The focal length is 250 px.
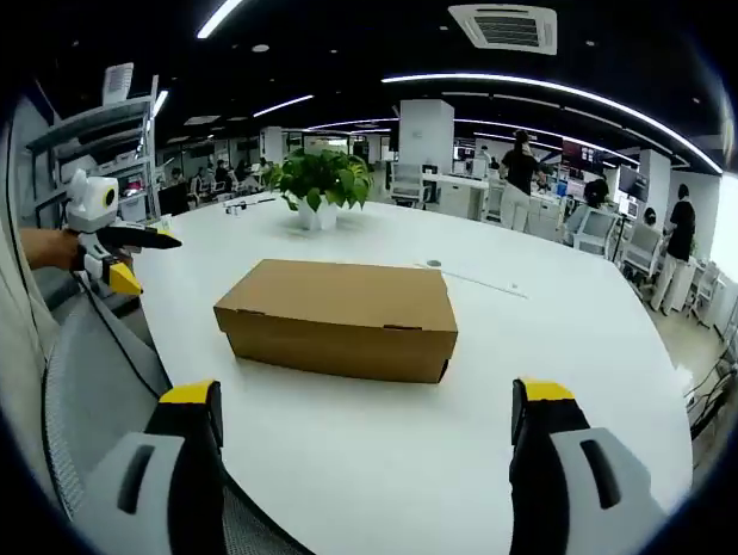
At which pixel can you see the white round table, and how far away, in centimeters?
(557, 349), 32.9 centimeters

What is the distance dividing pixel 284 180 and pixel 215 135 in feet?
21.516

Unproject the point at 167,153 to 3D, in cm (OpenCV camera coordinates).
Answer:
(-506.7, -310.8, 421.0)

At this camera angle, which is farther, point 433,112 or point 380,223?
point 433,112

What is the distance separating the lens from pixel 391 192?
346.2 cm

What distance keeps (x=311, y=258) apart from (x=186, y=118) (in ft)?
21.409

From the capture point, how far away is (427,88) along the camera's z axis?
13.362 ft

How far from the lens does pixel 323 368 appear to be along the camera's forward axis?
0.302 meters

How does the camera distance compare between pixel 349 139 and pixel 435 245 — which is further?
pixel 349 139

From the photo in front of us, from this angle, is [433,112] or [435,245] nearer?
[435,245]

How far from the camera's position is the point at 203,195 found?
15.280ft

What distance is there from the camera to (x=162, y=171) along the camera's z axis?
4.247 metres

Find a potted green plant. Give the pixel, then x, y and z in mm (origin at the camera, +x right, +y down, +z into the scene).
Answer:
(321, 183), at (-152, -301, 754)

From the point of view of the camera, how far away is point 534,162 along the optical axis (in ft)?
6.623

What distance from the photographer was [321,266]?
0.384 m

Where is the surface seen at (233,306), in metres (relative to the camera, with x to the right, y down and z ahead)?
(-0.169, 0.036, 0.279)

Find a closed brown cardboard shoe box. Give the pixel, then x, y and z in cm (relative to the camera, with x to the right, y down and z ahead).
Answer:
[341,318], at (-3.0, 4.4, 26.9)

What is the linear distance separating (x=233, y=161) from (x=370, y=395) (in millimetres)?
7033

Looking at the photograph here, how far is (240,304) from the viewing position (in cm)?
28.3

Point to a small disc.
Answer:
(434, 264)

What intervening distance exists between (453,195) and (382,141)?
3390 millimetres
